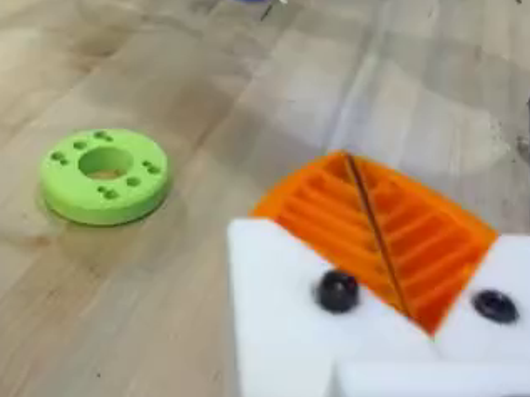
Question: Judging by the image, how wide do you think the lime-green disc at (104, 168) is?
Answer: Close to 8.5 centimeters.

